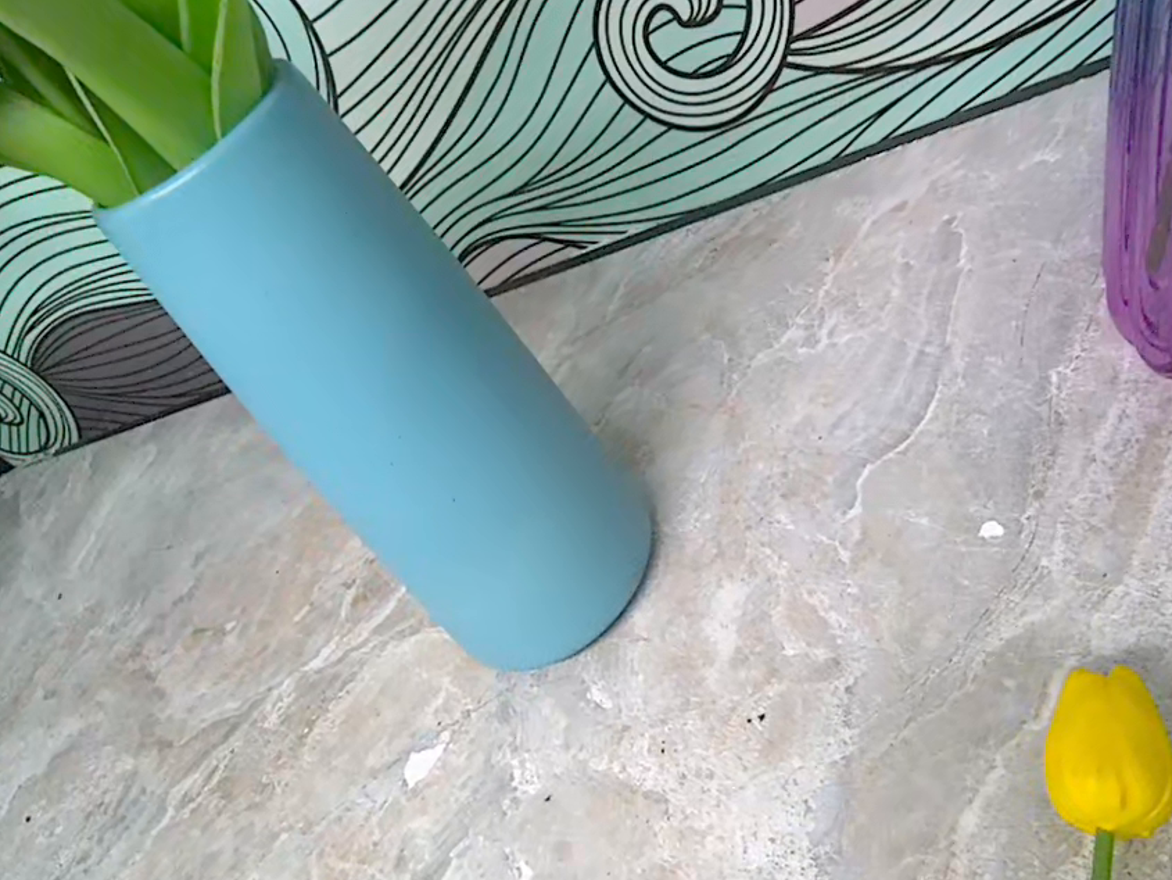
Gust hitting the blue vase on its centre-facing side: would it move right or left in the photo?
Left
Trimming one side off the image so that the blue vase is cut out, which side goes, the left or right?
Left
